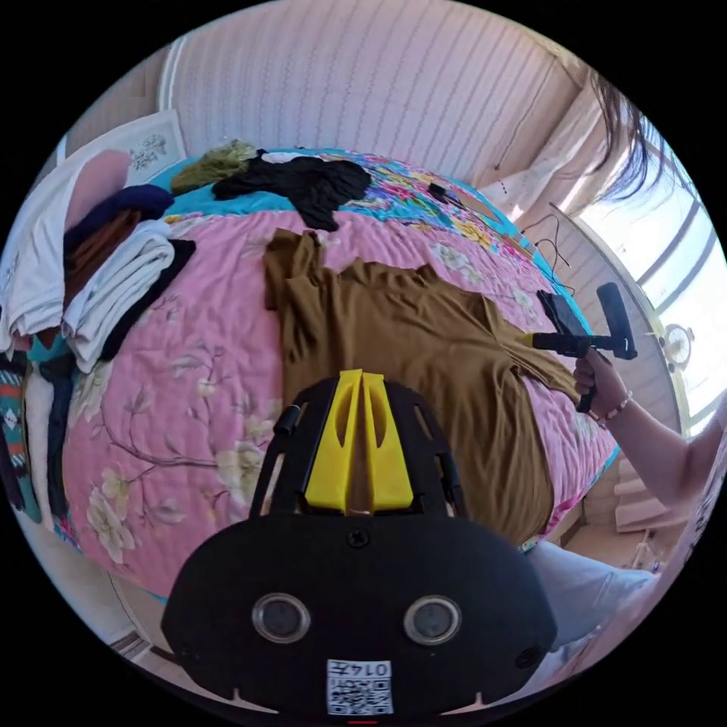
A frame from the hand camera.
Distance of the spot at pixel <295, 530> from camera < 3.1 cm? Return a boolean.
False
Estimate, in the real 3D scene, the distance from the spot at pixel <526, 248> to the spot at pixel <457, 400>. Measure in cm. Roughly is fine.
103 cm.
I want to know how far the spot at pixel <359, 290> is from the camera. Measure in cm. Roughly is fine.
38 cm.
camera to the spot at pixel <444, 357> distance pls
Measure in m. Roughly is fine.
0.36 m.
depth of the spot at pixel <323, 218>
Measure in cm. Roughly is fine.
46 cm.
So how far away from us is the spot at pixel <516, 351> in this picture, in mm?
421 mm.
